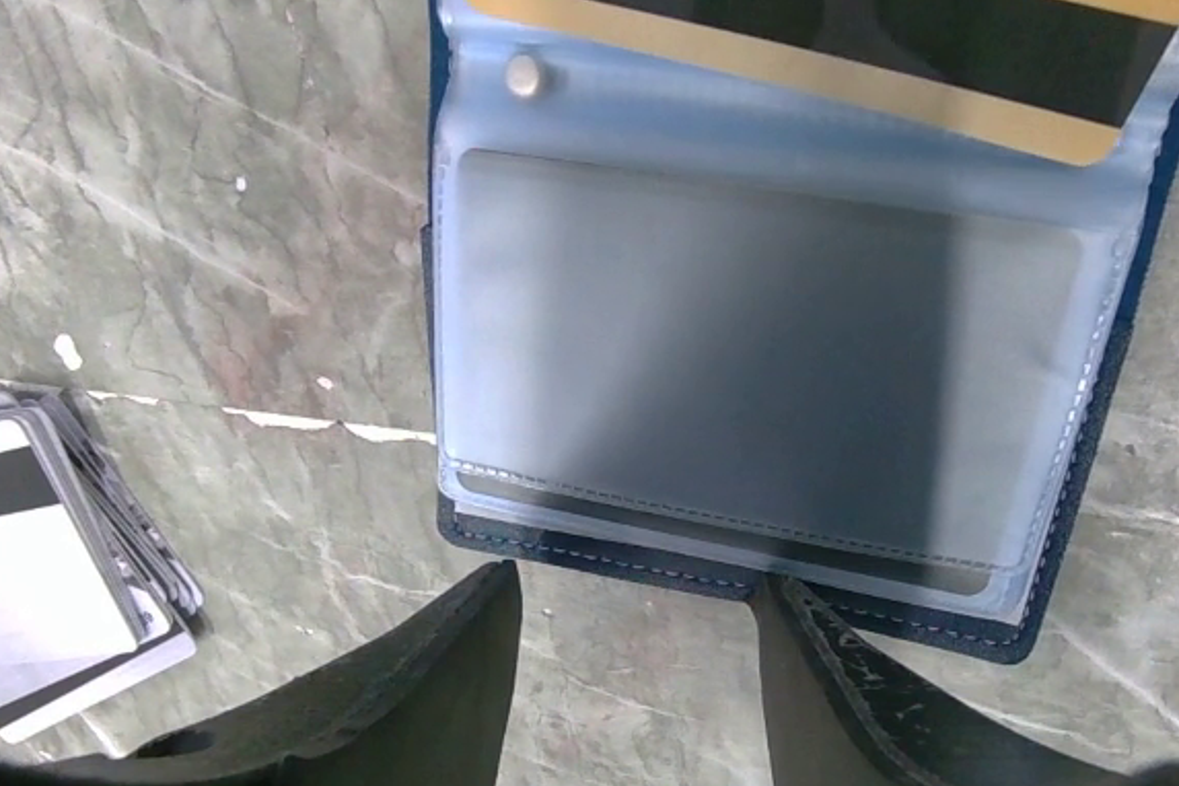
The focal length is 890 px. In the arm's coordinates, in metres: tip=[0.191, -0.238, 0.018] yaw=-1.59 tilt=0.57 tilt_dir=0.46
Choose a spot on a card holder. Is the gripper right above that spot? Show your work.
Card holder: at (782, 299)
Going straight down, the gripper lands at: (638, 584)
Offset right in the picture: about 0.022 m
Offset up in the picture: about 0.050 m
Picture right, in the arm's axes = (cos(yaw), sin(yaw)) = (cos(-1.59), sin(-1.59)) = (-0.019, -1.000)
Picture up, in the arm's axes = (-sin(yaw), cos(yaw)) = (1.000, -0.019)
Move = offset right * picture right + offset up * picture up = 0.022 * (-0.019, -1.000) + 0.050 * (1.000, -0.019) = (0.050, -0.023) m
Goal = tip + move = (0.191, -0.238) + (0.050, -0.023) = (0.241, -0.261) m
Length of the move = sqrt(0.050^2 + (-0.023)^2) = 0.055 m
Lined up (within 0.02 m)? 0.055 >= 0.02, so no
